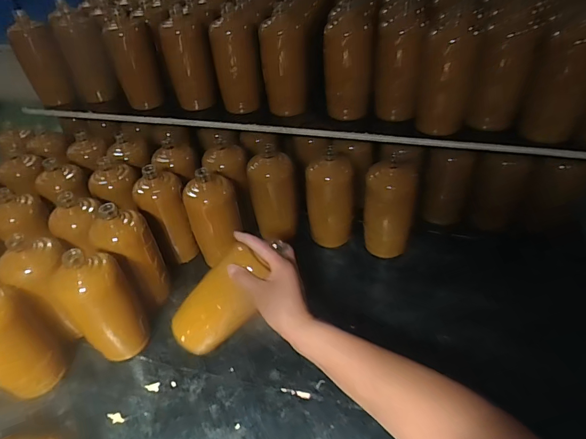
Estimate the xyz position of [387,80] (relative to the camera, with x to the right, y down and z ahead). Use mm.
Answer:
(166, -245, 678)

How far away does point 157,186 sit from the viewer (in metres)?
0.64

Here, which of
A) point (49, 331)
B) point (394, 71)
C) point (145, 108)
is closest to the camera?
point (49, 331)

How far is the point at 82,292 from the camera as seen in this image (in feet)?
1.65

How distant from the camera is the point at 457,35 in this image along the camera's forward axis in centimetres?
55.9

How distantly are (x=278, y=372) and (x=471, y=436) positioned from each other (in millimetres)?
278

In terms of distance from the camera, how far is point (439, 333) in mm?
575

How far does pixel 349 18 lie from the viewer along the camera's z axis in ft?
2.08

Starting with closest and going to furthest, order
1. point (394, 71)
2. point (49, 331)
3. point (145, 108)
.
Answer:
1. point (49, 331)
2. point (394, 71)
3. point (145, 108)

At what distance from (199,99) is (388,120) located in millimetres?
389

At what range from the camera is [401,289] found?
0.63 meters

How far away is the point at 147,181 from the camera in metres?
0.63

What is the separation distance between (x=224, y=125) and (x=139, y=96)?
0.21m

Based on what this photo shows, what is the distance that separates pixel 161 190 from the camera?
640 millimetres

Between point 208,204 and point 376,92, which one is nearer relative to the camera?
point 208,204

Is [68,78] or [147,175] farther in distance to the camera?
[68,78]

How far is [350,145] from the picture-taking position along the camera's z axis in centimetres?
75.7

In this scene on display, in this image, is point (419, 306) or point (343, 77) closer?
point (419, 306)

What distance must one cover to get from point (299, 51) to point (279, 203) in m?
0.29

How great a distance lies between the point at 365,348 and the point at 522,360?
24.5 centimetres

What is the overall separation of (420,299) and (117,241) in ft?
1.54

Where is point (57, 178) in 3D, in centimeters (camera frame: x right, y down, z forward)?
(-42.0, -7.3, 68.9)

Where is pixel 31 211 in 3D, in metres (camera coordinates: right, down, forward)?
(-0.431, -0.013, 0.637)
